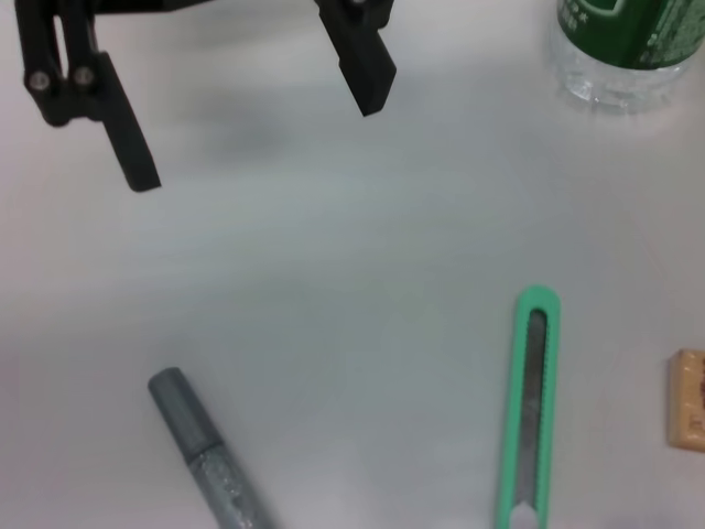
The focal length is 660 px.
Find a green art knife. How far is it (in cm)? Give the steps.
Pixel: (527, 408)
Edges: (522, 503), (537, 286)
Apparent span = √((537 - 522)² + (503 - 286)²) = 218 px
True span ≈ 7.6 cm
Depth = focal length × true span / apparent span = 660 × 7.6 / 218 = 23.0 cm
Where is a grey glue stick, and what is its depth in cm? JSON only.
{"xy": [209, 463], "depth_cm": 21.7}
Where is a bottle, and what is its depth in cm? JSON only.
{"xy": [628, 44], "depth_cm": 24.5}
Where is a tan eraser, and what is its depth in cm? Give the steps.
Pixel: (689, 399)
Edges: (685, 349), (685, 449)
Apparent span = 449 - 349 = 100 px
True span ≈ 3.2 cm
Depth = focal length × true span / apparent span = 660 × 3.2 / 100 = 21.1 cm
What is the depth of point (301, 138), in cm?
28.2
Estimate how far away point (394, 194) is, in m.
0.269
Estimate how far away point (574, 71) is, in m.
0.272
